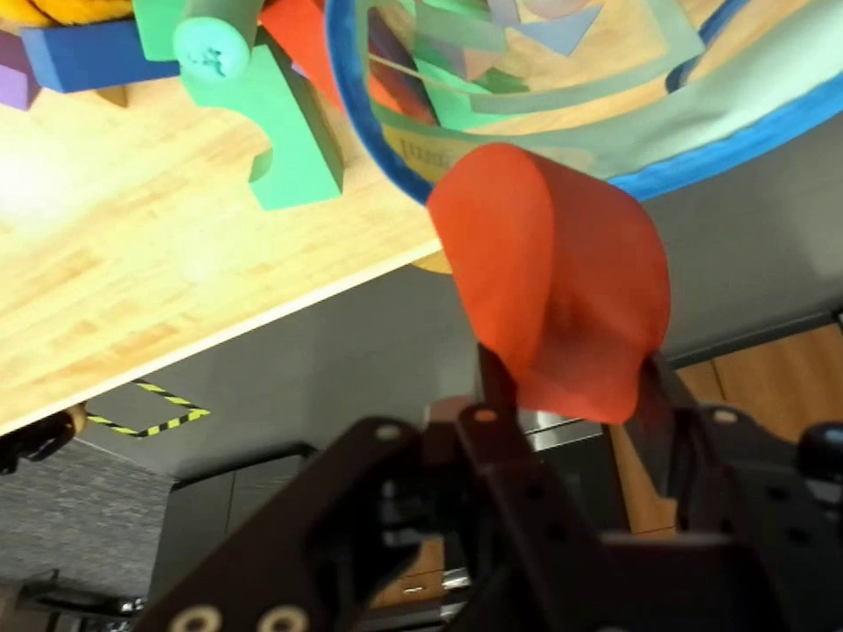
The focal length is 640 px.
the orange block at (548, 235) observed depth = 157 millimetres
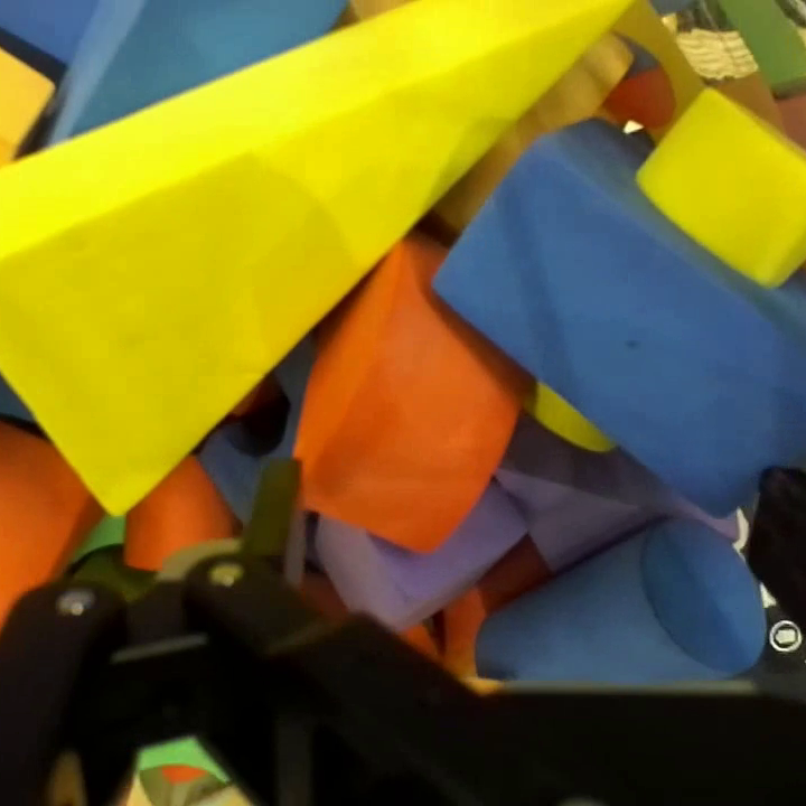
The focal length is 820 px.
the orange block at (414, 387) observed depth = 167 millimetres
